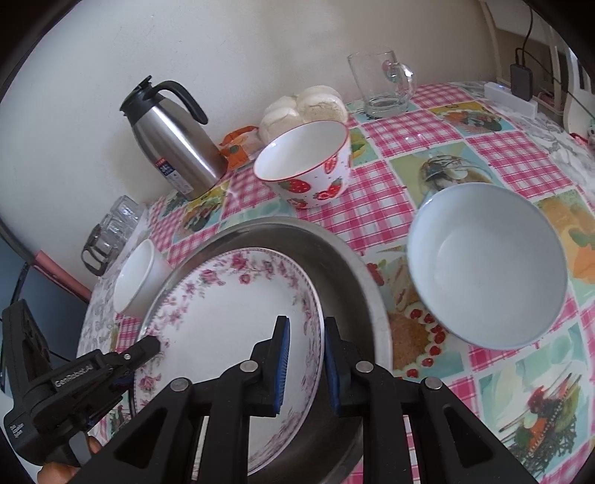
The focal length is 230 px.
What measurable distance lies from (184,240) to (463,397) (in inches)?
16.38

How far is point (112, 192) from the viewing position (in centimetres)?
55.8

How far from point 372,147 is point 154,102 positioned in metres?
0.392

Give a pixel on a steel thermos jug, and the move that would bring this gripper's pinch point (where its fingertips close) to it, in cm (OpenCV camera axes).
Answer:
(174, 137), offset (-23.6, -26.8, 20.1)

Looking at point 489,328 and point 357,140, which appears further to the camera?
point 357,140

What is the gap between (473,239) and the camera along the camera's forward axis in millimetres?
132

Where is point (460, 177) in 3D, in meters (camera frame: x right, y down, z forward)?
(0.172, -0.093, 0.191)

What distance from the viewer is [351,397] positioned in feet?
0.217

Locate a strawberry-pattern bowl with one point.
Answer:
[308, 164]

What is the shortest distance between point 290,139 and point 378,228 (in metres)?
0.165

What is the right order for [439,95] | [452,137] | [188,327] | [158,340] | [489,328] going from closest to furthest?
[489,328], [158,340], [188,327], [452,137], [439,95]

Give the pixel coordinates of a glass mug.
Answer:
[383,82]

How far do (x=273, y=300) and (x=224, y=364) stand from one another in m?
0.066

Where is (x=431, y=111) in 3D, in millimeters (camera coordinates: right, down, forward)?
(217, -253, 274)

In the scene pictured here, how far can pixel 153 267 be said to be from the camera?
9.57 inches

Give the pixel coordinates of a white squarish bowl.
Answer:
(136, 277)

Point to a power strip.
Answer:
[513, 97]

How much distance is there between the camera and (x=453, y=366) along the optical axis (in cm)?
12.0

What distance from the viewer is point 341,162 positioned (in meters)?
0.204

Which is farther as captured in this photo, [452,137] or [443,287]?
[452,137]

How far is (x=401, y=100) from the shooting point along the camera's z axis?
0.284 metres

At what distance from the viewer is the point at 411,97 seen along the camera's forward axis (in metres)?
0.320

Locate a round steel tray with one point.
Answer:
(353,260)
